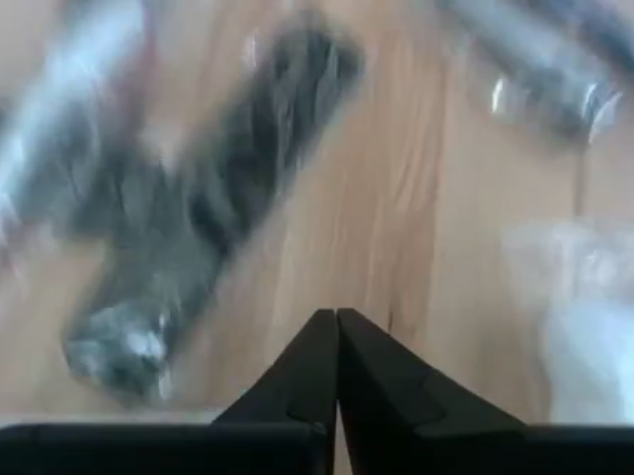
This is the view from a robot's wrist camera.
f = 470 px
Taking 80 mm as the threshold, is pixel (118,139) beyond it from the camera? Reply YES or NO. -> YES
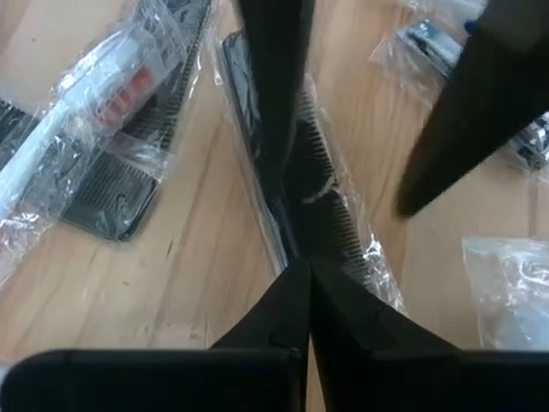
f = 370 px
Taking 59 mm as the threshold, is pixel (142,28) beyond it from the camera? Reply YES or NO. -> YES
